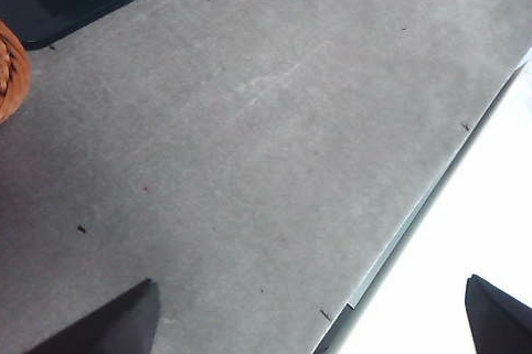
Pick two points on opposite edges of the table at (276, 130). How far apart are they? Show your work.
True span ≈ 25.5 cm
Opposite edges: (112, 13), (401, 220)
Span in pixels = sqrt((401 - 112)^2 + (220 - 13)^2) = 355 px
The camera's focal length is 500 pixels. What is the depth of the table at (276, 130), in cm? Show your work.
Depth = focal length * true span / span in pixels = 500 * 25.5 / 355 = 35.9 cm
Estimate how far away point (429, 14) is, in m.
0.48
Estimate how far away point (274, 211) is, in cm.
34.3
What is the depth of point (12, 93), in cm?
24.3
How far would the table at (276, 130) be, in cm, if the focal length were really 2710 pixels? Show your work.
Depth = focal length * true span / span in pixels = 2710 * 25.5 / 355 = 194.7 cm
